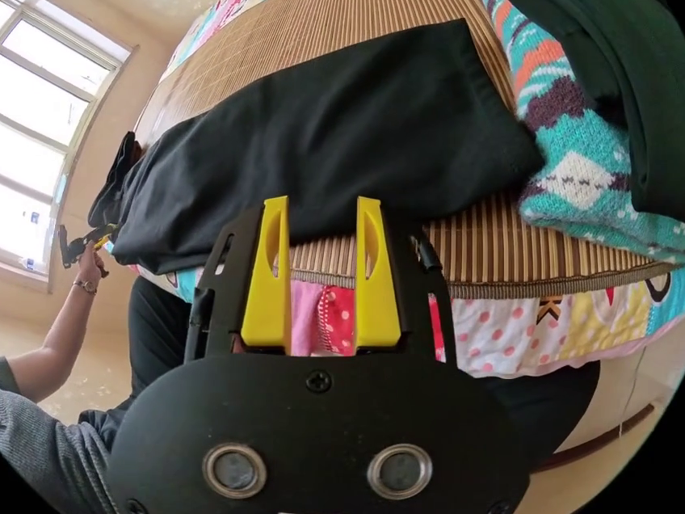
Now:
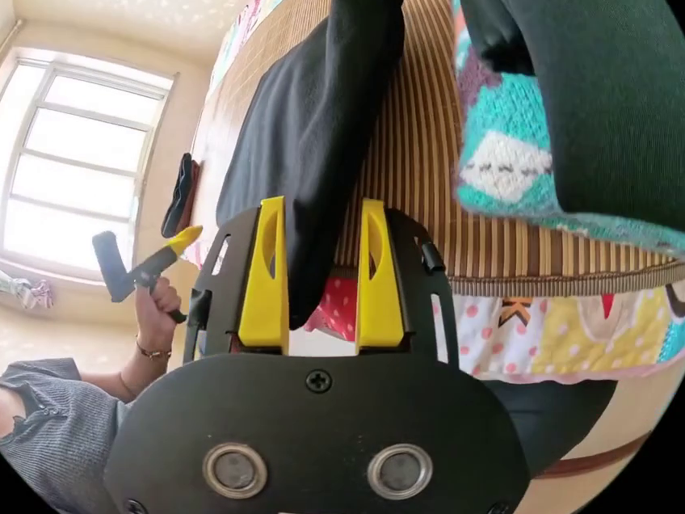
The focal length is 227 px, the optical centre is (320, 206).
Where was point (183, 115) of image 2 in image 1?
[131, 93]
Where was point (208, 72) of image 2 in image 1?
[170, 51]
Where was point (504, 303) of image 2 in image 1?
[541, 303]
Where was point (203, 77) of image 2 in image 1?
[162, 57]
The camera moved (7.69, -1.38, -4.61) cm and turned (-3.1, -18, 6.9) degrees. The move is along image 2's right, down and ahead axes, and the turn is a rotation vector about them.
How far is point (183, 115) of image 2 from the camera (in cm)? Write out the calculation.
In image 1: (131, 93)
Lens distortion: too large to triangulate
Estimated depth ≈ 157.1 cm
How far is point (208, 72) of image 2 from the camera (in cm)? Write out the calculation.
In image 1: (170, 51)
Lens distortion: too large to triangulate
Estimated depth ≈ 165.5 cm
